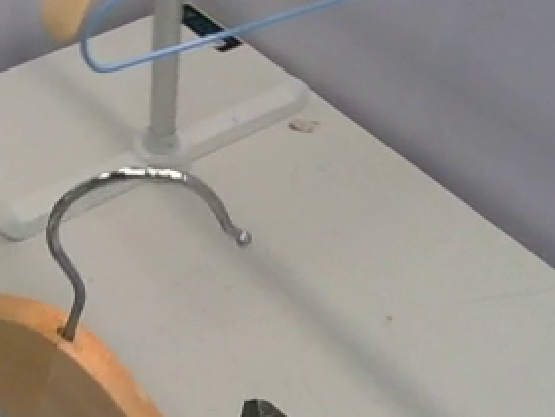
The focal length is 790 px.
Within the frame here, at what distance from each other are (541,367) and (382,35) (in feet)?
1.182

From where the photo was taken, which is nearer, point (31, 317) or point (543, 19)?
point (31, 317)

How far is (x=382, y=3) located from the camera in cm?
82.4

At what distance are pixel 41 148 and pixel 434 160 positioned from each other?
40.0 cm

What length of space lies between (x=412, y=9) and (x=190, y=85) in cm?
25.0

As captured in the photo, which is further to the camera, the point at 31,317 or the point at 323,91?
the point at 323,91

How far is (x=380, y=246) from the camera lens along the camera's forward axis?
75.8 cm

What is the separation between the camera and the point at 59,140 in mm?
813

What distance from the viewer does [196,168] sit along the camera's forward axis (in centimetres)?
80.8

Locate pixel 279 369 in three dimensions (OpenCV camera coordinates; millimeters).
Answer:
(2, 131, 642)

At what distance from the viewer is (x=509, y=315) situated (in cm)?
71.7

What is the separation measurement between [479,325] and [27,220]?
409 mm

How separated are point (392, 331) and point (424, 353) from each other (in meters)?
0.032

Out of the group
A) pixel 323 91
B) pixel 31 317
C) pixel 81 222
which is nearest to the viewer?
pixel 31 317

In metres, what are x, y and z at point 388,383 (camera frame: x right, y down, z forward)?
(0.089, 0.142, 0.647)

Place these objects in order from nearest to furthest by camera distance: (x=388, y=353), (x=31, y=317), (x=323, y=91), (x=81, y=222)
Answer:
1. (x=31, y=317)
2. (x=388, y=353)
3. (x=81, y=222)
4. (x=323, y=91)

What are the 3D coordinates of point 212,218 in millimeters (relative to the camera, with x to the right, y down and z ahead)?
(-62, 10, 758)

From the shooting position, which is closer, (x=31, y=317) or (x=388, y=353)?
(x=31, y=317)

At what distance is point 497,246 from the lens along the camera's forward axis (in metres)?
0.779

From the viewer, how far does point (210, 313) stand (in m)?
0.675

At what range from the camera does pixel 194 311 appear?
674 millimetres

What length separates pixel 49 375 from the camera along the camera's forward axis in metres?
0.220

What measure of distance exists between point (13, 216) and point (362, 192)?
340 millimetres
